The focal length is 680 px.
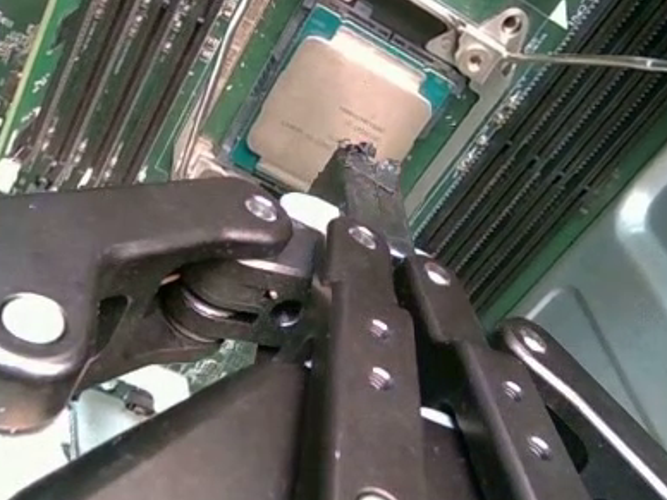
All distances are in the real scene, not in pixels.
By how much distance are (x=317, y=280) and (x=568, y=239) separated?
143 millimetres

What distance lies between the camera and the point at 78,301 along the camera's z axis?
7.4 cm

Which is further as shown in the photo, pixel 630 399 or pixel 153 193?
pixel 630 399

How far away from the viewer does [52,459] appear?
0.070 metres

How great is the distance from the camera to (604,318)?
0.668ft

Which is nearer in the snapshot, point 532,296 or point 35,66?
point 35,66

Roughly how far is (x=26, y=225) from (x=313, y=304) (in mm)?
43

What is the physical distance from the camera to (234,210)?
0.107 m

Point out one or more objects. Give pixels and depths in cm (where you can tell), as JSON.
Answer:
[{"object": "thin lever rod", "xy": [631, 66]}, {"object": "cpu", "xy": [329, 102], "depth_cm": 18.9}]

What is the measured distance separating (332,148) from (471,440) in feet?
0.392

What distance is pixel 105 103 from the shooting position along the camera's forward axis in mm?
193

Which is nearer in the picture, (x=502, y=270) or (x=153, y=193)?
(x=153, y=193)

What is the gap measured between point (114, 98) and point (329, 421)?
14.6 centimetres

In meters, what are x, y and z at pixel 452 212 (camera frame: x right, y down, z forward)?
(0.038, -0.012, 0.217)

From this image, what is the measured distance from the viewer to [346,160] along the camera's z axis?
0.161 m

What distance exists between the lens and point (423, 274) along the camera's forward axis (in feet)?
0.410

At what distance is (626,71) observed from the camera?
7.74 inches

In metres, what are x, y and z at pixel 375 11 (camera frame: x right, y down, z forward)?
(0.011, -0.065, 0.183)
